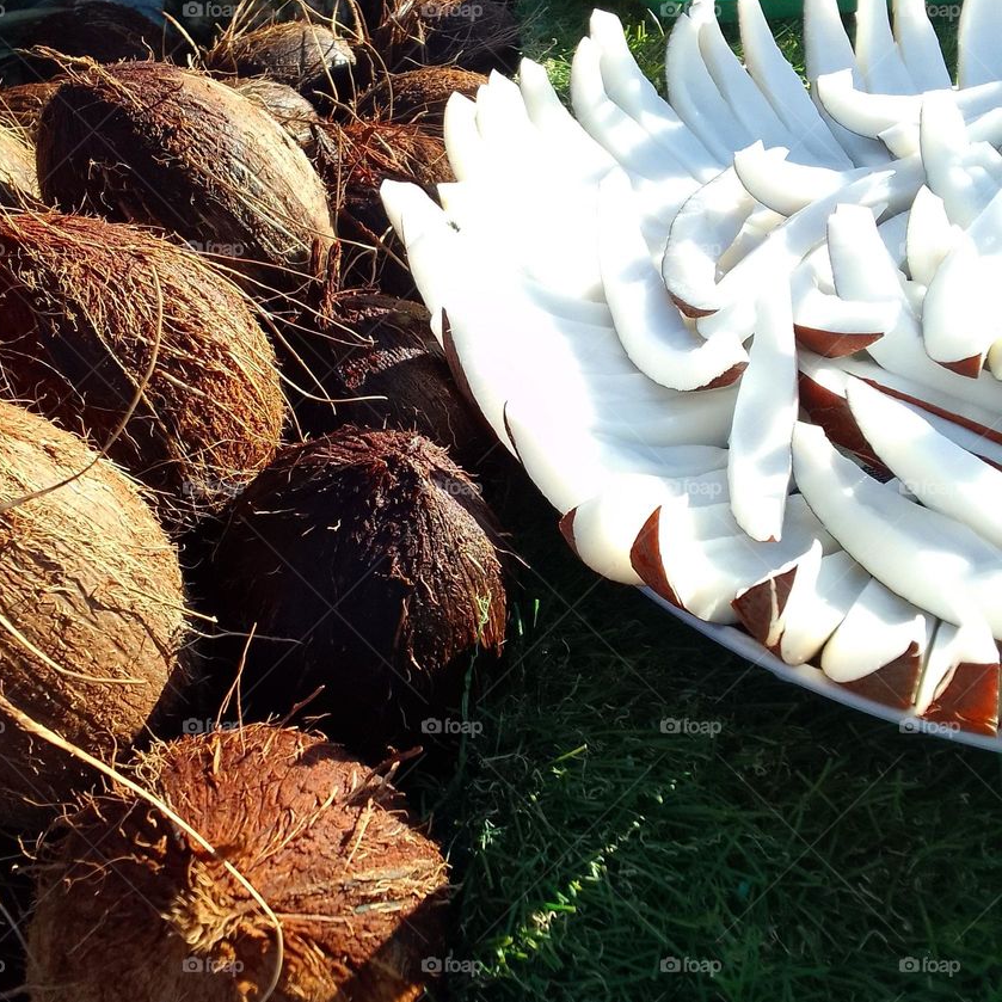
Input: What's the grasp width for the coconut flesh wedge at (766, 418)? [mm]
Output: 19 mm
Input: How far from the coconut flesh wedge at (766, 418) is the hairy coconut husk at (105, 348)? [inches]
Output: 8.3 in
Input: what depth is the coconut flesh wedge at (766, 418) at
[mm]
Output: 575 mm
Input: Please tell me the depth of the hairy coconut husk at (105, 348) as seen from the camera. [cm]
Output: 57.1 cm
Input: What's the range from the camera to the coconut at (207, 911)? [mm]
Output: 475 mm
